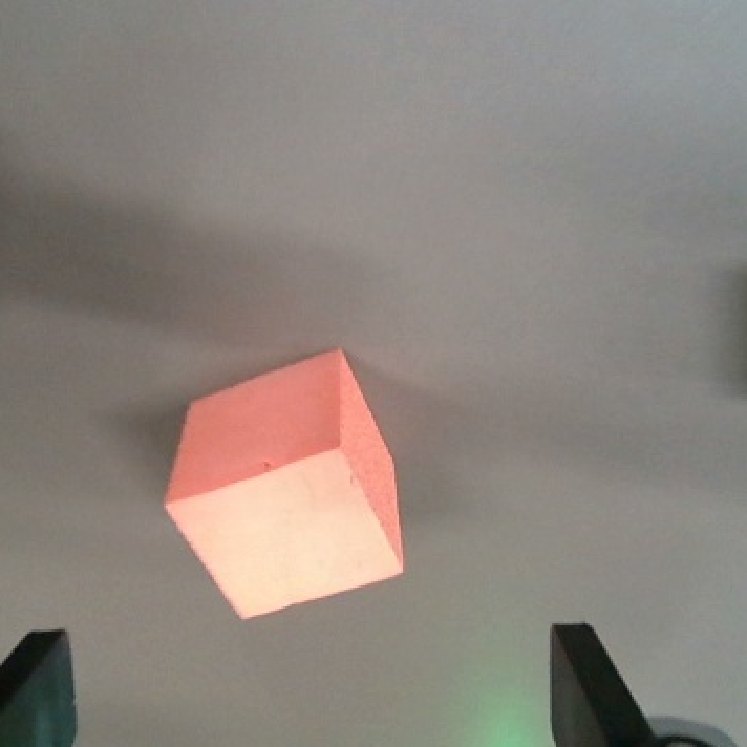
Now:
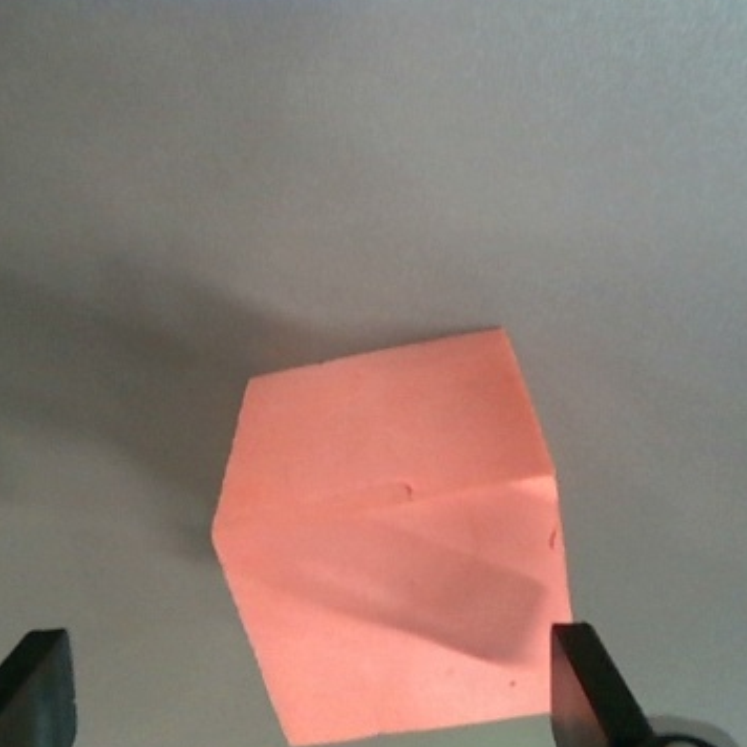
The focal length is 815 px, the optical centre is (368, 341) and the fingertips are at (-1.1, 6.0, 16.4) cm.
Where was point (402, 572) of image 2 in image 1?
[277, 512]
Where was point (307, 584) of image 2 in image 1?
[227, 526]
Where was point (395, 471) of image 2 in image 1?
[261, 454]
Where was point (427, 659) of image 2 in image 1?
[305, 558]
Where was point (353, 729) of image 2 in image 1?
[276, 603]
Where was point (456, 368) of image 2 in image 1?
[306, 380]
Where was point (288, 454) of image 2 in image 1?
[207, 450]
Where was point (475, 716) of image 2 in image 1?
[344, 587]
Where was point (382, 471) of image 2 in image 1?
[255, 454]
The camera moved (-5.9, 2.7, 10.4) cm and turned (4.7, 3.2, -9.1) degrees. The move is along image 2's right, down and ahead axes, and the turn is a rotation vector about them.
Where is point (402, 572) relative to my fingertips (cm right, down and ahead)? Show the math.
Match in image 1: (277, 512)
Lens distortion: small
Corrected for the turn = (277, 512) rotated by (-4.7, -3.2, 9.1) degrees = (196, 564)
Disparity in x = 196 - 402 = -206 px
Pixels from centre = 196 - 368 = -172 px
Depth = (focal length * move right - pixels from centre * move ahead) / disparity = (815 * (-5.9) - (-172) * 10.4) / (-206) = (-4808.5 - (-1788.8)) / (-206) = -3019.7 / (-206) = 14.7 cm
Right of the camera = (x - centre x) * depth / focal length = (402 - 368) * 14.7 / 815 = 0.6 cm
Down from the camera = (y - centre y) * depth / focal length = (572 - 341) * 14.7 / 815 = 4.2 cm
From the fingertips = (right, down, depth) - fingertips = (0.6, 4.2, 14.7) - (-1.1, 6.0, 16.4) = (1.7, -1.8, -1.7) cm
Would closing now pinch that exact spot? no
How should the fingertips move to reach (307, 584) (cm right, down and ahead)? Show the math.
Match in image 1: (227, 526)
Lens distortion: small
Corrected for the turn = (227, 526) rotated by (-4.7, -3.2, 9.1) degrees = (142, 571)
Disparity in x = 142 - 307 = -165 px
Pixels from centre = 142 - 368 = -226 px
Depth = (focal length * move right - pixels from centre * move ahead) / disparity = (815 * (-5.9) - (-226) * 10.4) / (-165) = (-4808.5 - (-2350.4)) / (-165) = -2458.1 / (-165) = 14.9 cm
Right of the camera = (x - centre x) * depth / focal length = (307 - 368) * 14.9 / 815 = -1.1 cm
Down from the camera = (y - centre y) * depth / focal length = (584 - 341) * 14.9 / 815 = 4.4 cm
From the fingertips = (right, down, depth) - fingertips = (-1.1, 4.4, 14.9) - (-1.1, 6.0, 16.4) = (0.0, -1.6, -1.5) cm
Would closing now pinch that exact spot? maybe
